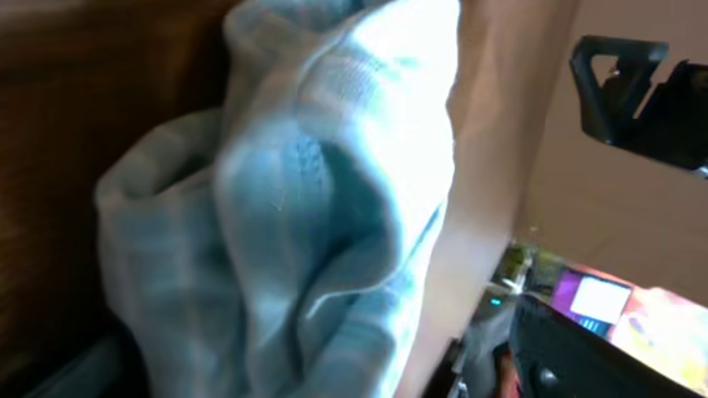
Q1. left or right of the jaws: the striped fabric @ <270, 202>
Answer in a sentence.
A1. Relative to the gripper, the striped fabric @ <270, 202> is on the left.

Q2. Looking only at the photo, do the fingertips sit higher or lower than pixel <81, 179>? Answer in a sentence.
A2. In the photo, the fingertips appear lower than pixel <81, 179>.

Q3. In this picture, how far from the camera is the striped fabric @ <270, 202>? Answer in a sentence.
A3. The striped fabric @ <270, 202> has a depth from the camera of 7.0 cm.

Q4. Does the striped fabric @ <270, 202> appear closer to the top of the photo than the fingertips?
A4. Yes.

